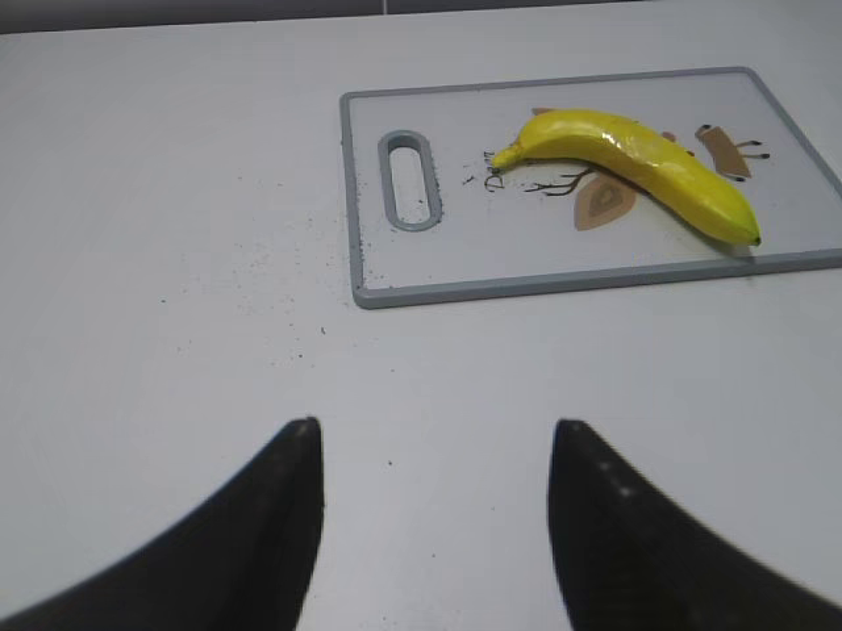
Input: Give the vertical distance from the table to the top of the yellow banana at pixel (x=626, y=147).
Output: The top of the yellow banana at pixel (x=626, y=147) is 0.035 meters above the table.
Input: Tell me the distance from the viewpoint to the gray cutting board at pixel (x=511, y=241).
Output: Along the camera's viewing axis, the gray cutting board at pixel (x=511, y=241) is 0.446 meters out.
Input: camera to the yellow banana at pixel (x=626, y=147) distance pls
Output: Looking through the camera, the yellow banana at pixel (x=626, y=147) is about 0.461 meters away.
